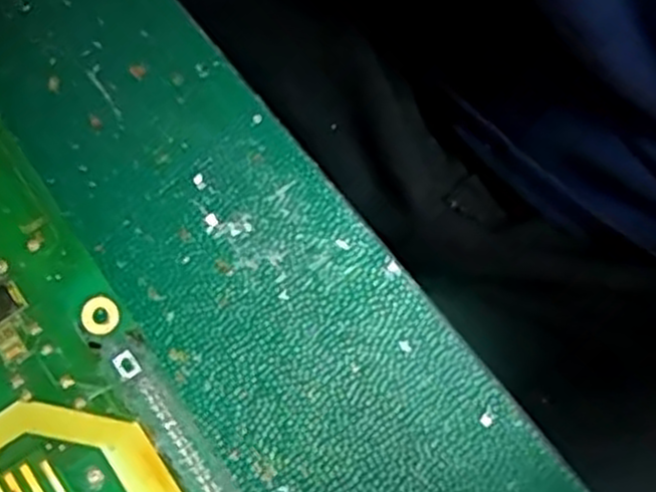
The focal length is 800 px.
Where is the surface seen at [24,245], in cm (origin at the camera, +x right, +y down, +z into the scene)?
(-6.2, 0.0, 15.6)

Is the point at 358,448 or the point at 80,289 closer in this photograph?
the point at 80,289

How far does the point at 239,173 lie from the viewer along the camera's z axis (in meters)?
0.207

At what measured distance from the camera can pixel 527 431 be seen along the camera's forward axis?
0.654 ft

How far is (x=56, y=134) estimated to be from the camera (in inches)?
8.00

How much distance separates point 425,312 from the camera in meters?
0.204

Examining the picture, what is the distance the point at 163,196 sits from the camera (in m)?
0.204

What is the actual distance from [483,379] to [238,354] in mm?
58

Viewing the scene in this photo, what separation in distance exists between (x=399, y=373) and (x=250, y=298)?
1.56 inches

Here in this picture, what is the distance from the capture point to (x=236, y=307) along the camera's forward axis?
0.657 ft

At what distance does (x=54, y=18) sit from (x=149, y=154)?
0.161 ft

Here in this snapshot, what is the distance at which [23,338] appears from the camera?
0.153 meters

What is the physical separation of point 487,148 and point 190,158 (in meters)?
0.235

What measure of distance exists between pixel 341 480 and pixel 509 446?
0.039m

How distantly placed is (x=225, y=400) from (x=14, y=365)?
0.190 feet

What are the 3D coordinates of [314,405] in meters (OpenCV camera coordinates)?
(-0.004, 0.038, 0.198)

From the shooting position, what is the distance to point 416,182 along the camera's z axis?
1.350 feet

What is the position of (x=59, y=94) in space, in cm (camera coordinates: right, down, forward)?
(-7.3, -4.1, 20.6)

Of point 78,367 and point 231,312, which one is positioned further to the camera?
point 231,312

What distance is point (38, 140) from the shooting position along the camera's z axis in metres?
0.202
